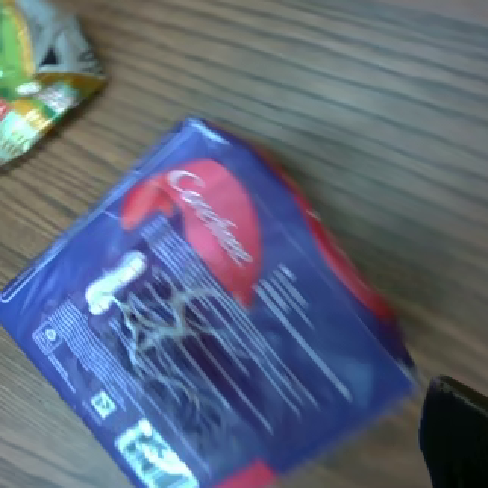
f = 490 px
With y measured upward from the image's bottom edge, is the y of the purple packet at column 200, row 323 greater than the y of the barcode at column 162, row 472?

yes

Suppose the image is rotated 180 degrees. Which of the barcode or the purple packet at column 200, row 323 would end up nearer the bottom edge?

the purple packet

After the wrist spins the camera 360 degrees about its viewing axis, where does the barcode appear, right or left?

left

